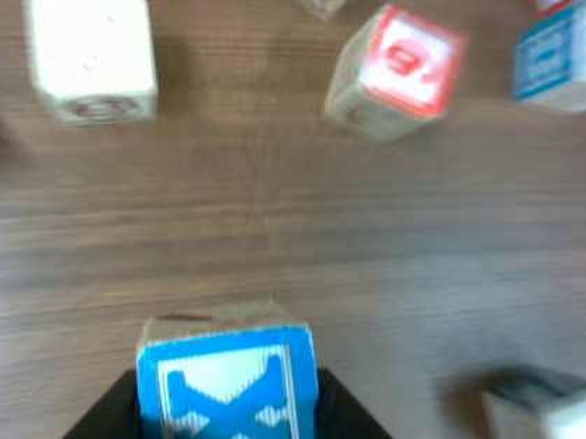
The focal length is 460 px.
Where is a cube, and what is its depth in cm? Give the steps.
Pixel: (398, 62)
Opposite edges: (365, 137), (423, 21)
Apparent size = √((423 − 365)² + (137 − 21)²) = 130 px
Actual size ≈ 4.1 cm
Depth = focal length × actual size / apparent size = 460 × 4.1 / 130 = 14.5 cm
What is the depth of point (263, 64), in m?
0.161
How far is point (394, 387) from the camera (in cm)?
16.4
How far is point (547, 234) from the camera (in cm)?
18.3
